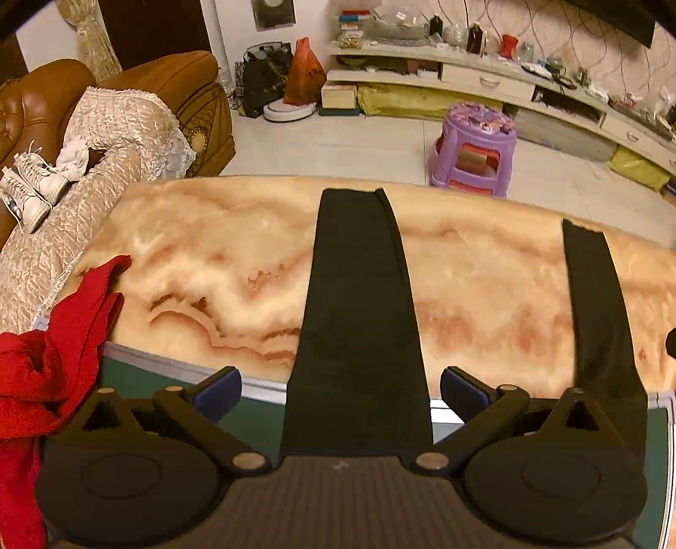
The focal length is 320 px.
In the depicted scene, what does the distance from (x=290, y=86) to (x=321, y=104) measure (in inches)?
9.05

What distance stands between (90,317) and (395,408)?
353 mm

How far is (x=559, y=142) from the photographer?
4.035 ft

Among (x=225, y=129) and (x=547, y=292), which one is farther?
(x=225, y=129)

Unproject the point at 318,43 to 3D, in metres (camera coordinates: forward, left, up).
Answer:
(1.423, 0.140, 1.421)

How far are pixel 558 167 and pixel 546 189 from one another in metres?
0.26

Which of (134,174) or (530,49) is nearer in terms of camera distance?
(134,174)

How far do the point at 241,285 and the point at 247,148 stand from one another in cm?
130.9

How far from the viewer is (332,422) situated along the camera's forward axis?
23.3 centimetres

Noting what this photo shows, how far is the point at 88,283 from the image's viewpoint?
323mm

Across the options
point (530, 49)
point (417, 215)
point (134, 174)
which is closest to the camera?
point (417, 215)

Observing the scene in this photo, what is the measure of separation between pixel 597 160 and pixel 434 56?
3.461 feet

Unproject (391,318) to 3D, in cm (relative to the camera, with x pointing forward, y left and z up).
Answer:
(29.3, -4.6, -2.9)

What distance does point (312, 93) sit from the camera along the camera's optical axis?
149.9 cm

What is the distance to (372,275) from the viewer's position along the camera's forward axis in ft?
1.06

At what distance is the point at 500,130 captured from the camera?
841 millimetres

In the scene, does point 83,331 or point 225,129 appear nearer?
point 83,331

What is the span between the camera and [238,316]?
305 mm

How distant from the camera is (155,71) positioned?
793mm

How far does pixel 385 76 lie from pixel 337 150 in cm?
48.8

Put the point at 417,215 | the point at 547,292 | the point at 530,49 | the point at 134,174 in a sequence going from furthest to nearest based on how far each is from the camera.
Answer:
1. the point at 530,49
2. the point at 134,174
3. the point at 417,215
4. the point at 547,292

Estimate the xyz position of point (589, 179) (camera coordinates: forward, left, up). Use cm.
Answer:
(114.4, -123.7, 54.3)

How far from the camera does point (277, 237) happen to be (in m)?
0.36
